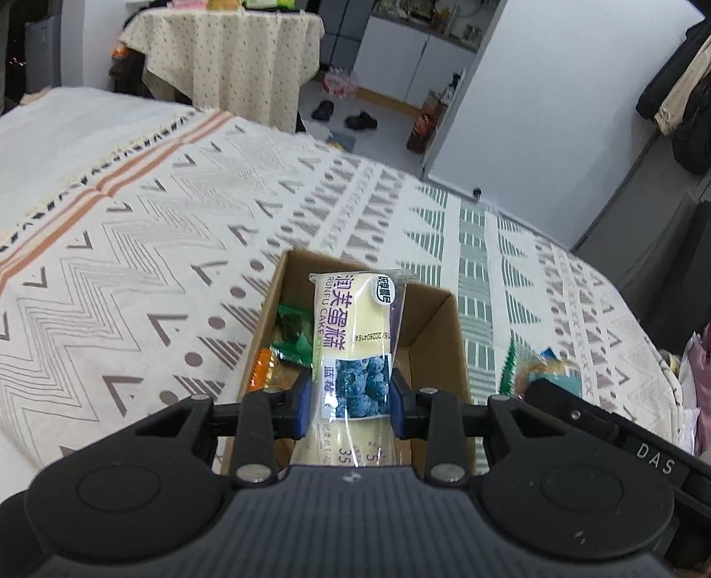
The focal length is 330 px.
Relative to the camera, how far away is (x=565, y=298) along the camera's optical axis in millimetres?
520

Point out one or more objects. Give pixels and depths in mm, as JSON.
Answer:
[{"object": "box", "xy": [438, 329], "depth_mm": 291}, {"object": "cake pack", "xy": [353, 351], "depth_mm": 136}]

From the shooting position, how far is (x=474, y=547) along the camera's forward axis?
0.039 m

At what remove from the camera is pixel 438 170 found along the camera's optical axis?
1522 mm

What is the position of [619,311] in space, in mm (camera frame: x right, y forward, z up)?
(577, 535, -32)

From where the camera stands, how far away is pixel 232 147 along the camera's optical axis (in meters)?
0.565

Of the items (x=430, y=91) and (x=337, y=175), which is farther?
(x=430, y=91)

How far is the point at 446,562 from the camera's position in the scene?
37mm

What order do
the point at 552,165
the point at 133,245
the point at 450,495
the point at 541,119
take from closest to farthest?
the point at 450,495
the point at 133,245
the point at 541,119
the point at 552,165

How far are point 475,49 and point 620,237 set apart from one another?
180.9 cm

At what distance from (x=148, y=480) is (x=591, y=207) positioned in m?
1.885

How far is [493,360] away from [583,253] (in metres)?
1.522

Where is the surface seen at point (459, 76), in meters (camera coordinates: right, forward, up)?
(0.575, 1.391, 1.162)

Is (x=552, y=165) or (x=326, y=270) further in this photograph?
(x=552, y=165)

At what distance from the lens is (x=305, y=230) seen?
0.457m

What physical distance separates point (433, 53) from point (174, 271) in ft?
8.473

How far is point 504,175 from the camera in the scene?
1.413 meters

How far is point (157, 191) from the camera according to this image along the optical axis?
43.1 cm
